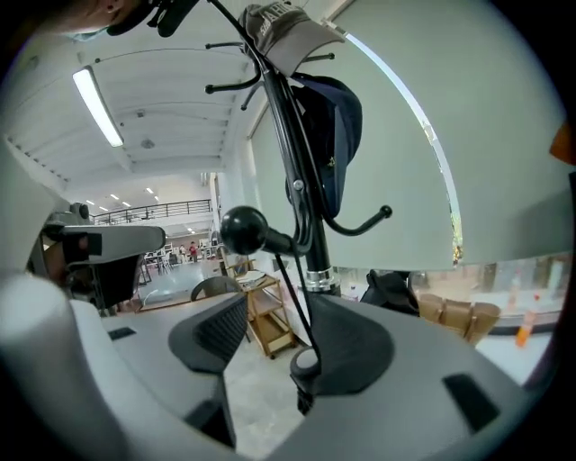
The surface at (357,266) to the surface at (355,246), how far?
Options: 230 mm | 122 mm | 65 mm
122 mm
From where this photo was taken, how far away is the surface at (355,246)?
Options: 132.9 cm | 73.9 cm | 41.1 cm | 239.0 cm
73.9 cm
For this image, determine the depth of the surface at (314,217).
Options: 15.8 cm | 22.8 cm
15.8 cm
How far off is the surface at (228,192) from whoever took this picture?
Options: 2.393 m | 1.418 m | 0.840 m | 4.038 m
2.393 m
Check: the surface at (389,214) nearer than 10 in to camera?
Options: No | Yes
Yes
